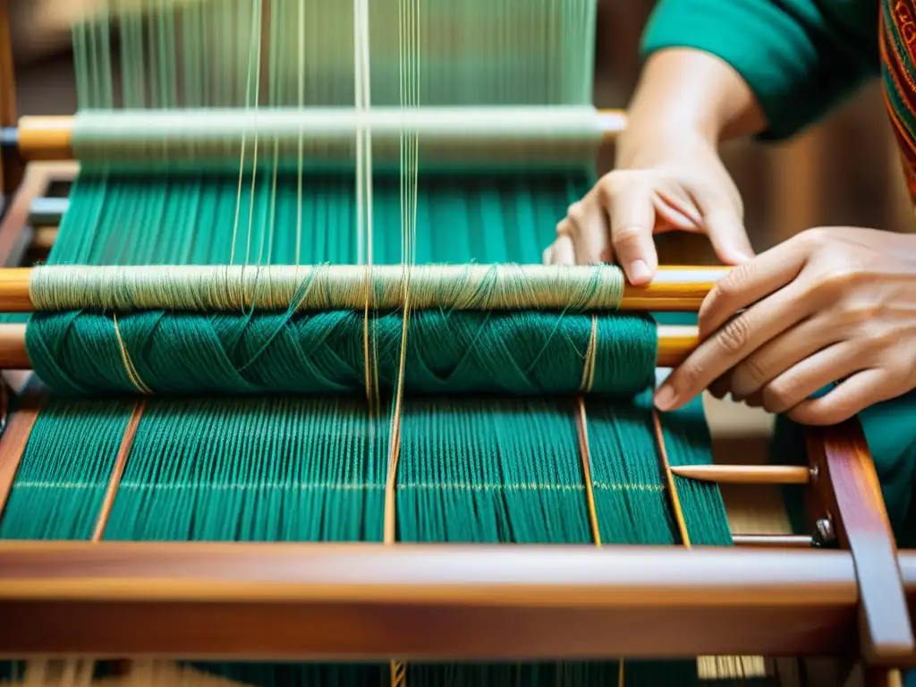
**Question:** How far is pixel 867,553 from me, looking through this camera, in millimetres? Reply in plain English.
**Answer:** Roughly 630 millimetres.

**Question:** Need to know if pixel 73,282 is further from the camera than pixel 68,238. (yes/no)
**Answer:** no

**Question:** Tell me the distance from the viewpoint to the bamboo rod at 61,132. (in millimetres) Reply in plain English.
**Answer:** 842 millimetres or so.

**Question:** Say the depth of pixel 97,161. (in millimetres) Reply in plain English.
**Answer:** Estimated at 847 millimetres.

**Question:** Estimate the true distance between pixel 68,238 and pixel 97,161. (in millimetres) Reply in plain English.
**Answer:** 68 millimetres or so.

